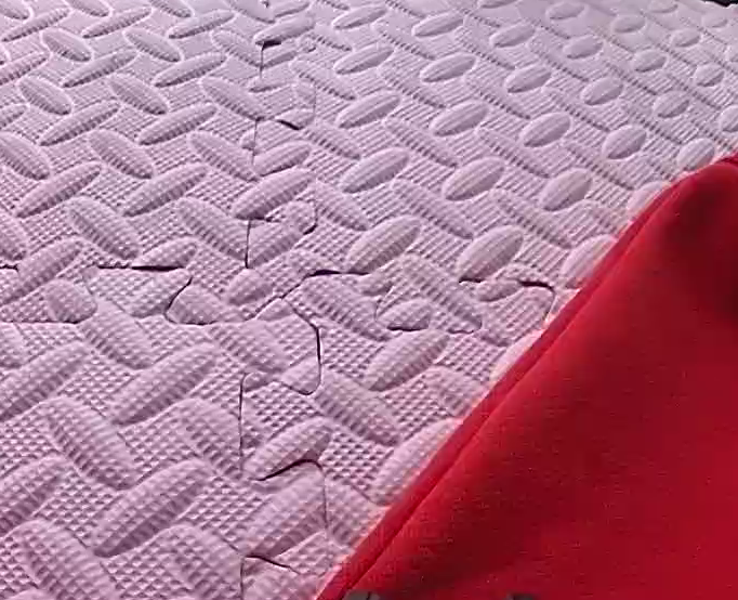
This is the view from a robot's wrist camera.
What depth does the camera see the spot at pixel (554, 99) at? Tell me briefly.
About 0.348m from the camera.
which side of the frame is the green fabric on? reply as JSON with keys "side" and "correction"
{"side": "right", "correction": "the fabric is red, not green"}
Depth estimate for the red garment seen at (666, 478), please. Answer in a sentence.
Its depth is about 0.189m.
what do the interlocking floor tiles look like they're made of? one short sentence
They look like they're made of soft textured foam.
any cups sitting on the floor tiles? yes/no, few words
No, no cups visible.
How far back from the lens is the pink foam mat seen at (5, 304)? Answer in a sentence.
It's about 0.236m away.
